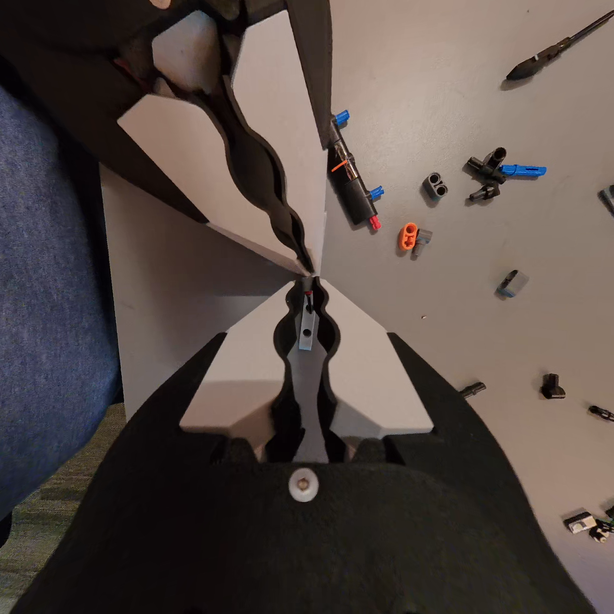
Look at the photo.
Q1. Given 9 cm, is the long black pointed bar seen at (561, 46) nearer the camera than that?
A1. No.

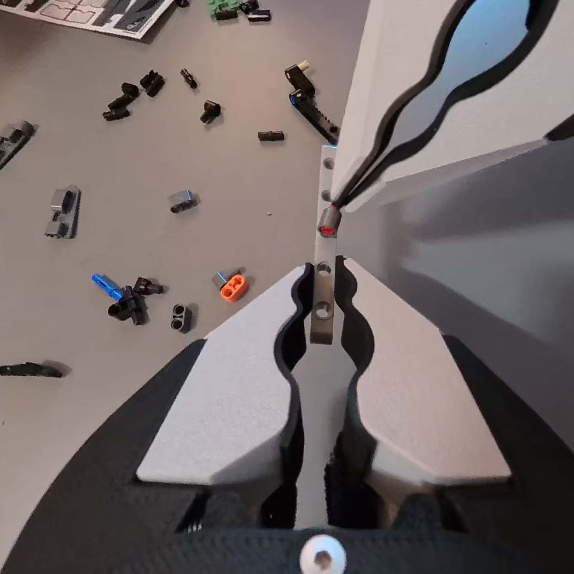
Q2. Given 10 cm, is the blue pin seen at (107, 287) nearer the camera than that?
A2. No.

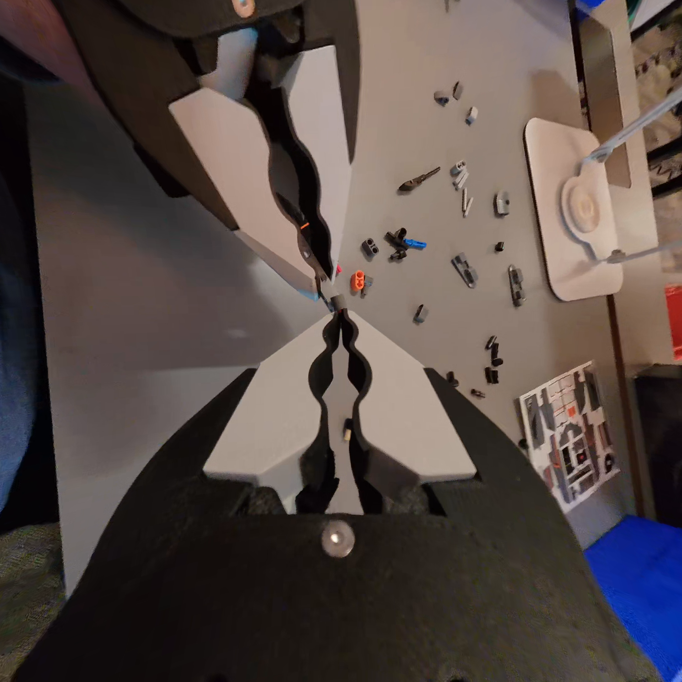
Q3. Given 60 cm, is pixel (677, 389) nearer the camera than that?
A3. Yes.

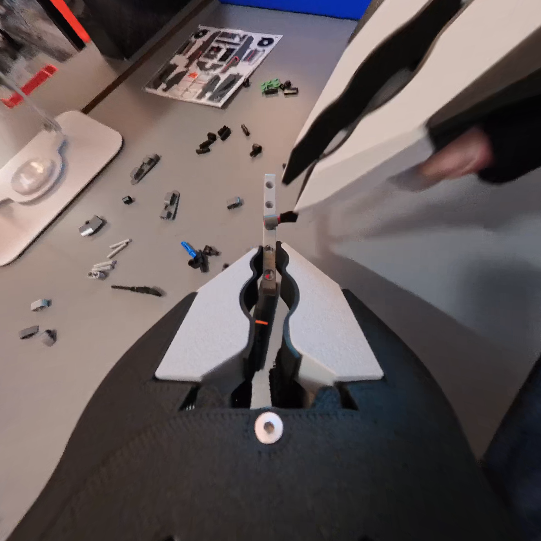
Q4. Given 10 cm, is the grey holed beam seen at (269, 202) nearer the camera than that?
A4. No.

